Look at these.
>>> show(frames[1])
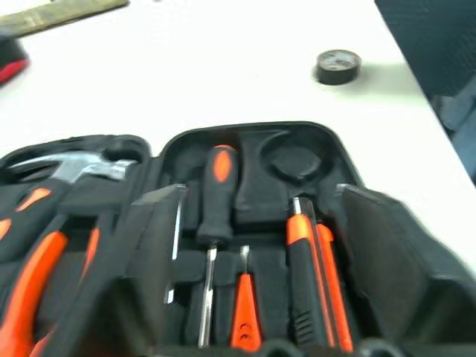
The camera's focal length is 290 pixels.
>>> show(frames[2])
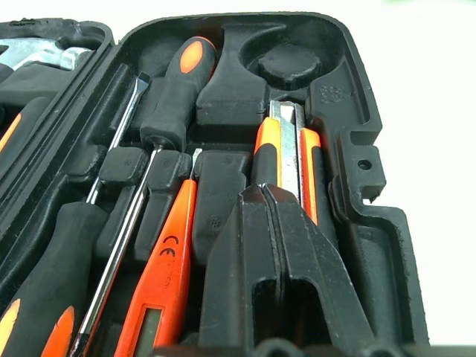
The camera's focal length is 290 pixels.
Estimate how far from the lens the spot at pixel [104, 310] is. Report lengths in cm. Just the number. 10
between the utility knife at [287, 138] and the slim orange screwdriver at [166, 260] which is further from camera utility knife
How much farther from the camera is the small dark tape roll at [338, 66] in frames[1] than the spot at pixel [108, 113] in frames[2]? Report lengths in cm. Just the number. 17
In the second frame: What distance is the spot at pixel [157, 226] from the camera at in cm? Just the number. 11
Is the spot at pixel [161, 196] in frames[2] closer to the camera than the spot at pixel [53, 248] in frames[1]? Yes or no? Yes
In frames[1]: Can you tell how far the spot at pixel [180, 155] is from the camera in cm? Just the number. 23
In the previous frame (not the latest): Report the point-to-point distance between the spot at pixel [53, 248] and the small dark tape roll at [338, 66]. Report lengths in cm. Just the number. 31
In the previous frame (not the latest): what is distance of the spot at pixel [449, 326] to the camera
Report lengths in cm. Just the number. 6
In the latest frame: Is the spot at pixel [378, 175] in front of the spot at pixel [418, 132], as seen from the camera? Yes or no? Yes
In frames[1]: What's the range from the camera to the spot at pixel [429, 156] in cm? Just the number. 23
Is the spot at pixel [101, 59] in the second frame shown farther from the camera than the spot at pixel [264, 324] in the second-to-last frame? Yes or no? Yes
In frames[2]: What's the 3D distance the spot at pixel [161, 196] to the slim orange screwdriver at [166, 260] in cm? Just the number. 3
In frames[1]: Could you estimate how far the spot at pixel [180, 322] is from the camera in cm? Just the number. 15
